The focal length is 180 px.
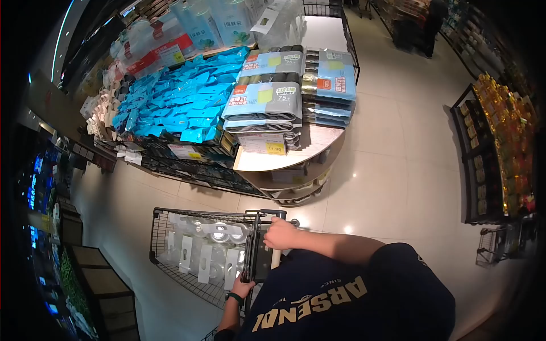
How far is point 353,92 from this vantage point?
41.7 cm

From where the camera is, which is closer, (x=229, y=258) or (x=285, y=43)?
(x=285, y=43)

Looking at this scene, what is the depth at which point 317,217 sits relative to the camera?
1.43 m

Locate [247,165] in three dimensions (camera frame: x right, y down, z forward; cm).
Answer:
(-10.6, -2.0, 56.9)

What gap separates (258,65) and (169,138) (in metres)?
0.41

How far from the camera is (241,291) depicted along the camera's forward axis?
49.0 centimetres

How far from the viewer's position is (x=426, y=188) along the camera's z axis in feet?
4.11

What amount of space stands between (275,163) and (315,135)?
16.1 cm

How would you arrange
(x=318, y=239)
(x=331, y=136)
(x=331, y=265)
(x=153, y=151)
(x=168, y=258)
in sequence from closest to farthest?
(x=331, y=265) → (x=318, y=239) → (x=331, y=136) → (x=168, y=258) → (x=153, y=151)

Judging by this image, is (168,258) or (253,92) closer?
(253,92)

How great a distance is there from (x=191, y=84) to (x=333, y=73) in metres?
0.51

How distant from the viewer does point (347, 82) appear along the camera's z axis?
0.42 m

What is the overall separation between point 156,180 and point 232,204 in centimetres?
116.8

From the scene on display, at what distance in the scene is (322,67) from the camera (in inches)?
17.22

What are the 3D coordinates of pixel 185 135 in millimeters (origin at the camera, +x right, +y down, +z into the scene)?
(-280, -109, 460)

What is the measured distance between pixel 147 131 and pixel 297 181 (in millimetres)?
689

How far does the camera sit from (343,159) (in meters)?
1.51

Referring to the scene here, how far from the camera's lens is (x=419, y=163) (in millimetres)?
1334

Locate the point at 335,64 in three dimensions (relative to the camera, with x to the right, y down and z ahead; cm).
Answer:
(16.6, -32.0, 43.3)

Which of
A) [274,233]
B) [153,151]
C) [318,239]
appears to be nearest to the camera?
[318,239]

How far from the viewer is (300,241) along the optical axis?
46.0 cm

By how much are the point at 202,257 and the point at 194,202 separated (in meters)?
1.01

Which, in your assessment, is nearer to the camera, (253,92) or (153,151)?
(253,92)
